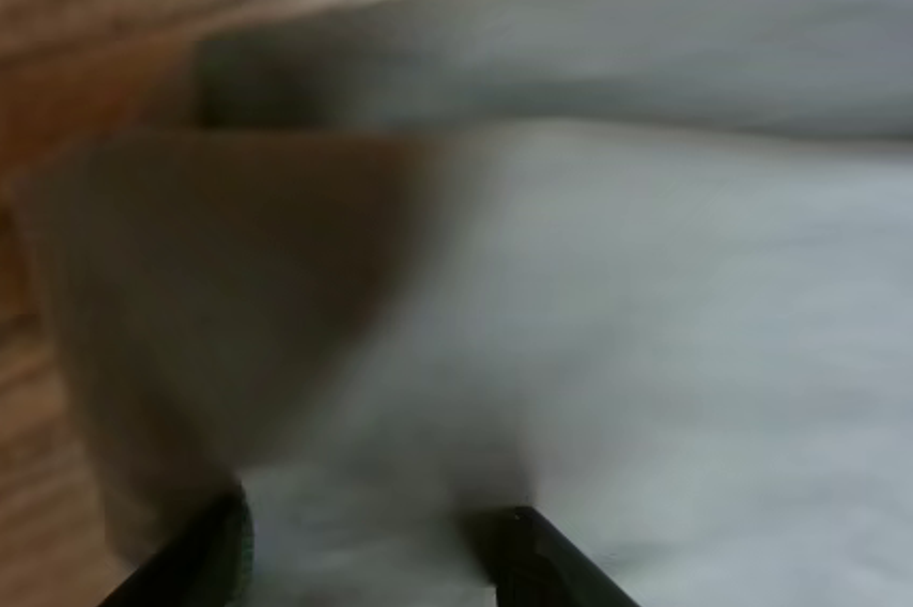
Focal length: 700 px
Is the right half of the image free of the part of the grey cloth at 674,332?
no

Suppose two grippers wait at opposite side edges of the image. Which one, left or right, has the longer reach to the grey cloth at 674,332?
left

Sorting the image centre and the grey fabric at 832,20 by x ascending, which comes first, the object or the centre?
the centre

